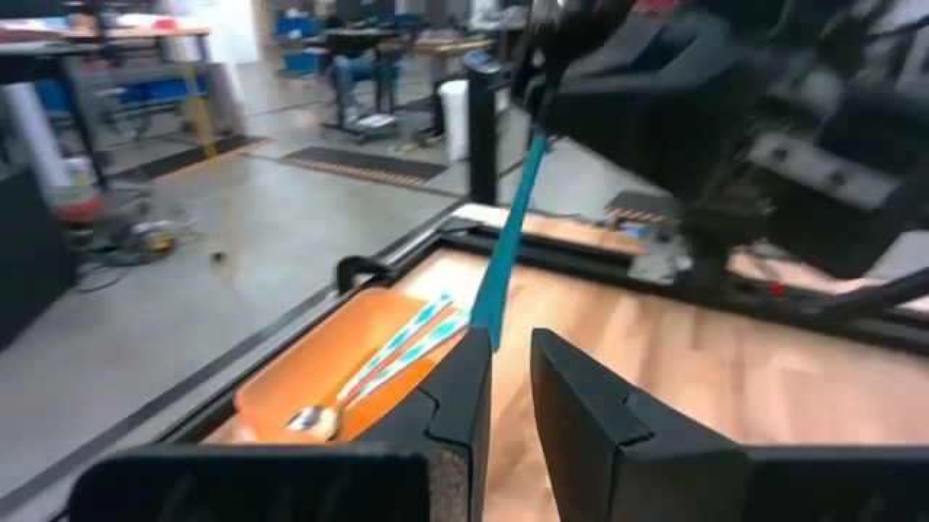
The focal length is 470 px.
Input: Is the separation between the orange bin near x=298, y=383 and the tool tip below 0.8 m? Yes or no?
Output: yes
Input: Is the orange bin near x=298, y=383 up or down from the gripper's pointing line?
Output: down
